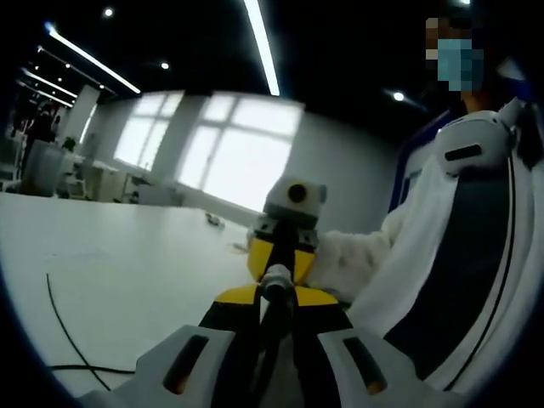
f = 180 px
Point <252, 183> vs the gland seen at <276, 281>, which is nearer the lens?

the gland seen at <276, 281>

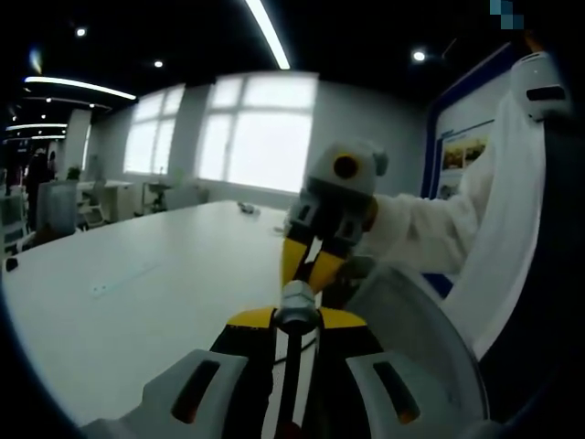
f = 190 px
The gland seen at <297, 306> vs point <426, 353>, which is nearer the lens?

the gland seen at <297, 306>

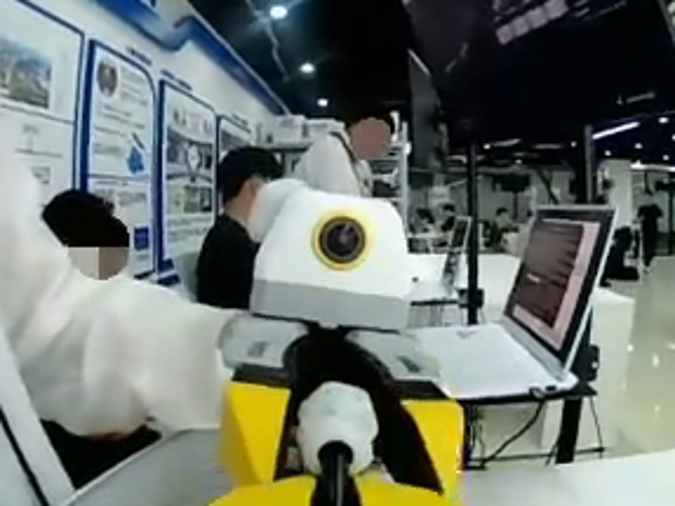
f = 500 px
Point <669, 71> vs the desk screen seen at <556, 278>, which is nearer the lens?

point <669, 71>

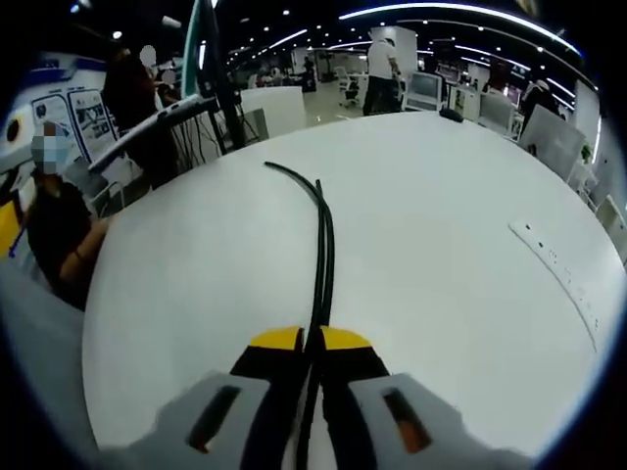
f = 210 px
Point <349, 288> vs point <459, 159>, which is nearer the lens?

point <349, 288>

